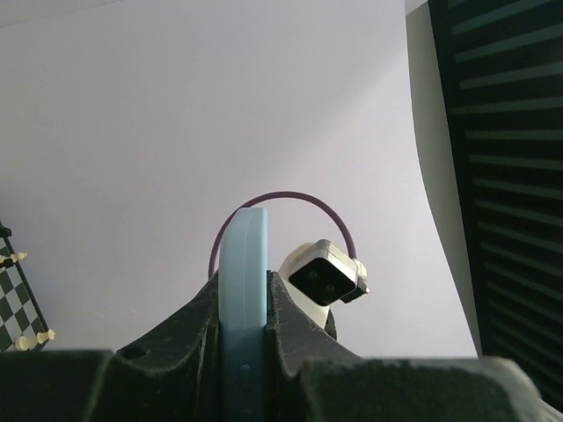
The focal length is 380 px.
Guess how far point [558, 248] is from the lens. Give it in m.

2.09 meters.

Identify the one closer to the camera: point [549, 265] or point [405, 139].

Point [405, 139].

What depth would a depth sensor at the camera report for point [270, 251], in m?

0.83 meters.

